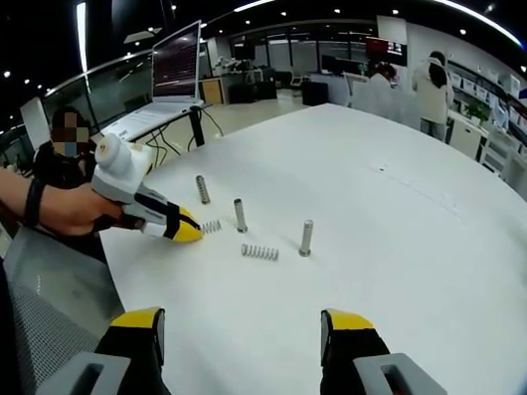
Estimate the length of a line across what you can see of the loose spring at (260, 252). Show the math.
Physical size ≈ 5.5 cm
Endpoints: (240, 249), (278, 255)
Size in the image = √((278 - 240)² + (255 - 249)²) = 38 px
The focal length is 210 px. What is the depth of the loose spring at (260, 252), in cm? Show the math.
Depth = focal length · physical size / size in the image = 210 · 5.5 / 38 = 30.4 cm
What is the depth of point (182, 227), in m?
0.302
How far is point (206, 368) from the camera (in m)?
0.187
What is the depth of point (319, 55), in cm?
384.2
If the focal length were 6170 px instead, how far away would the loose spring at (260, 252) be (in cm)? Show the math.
Depth = focal length · physical size / size in the image = 6170 · 5.5 / 38 = 893.0 cm
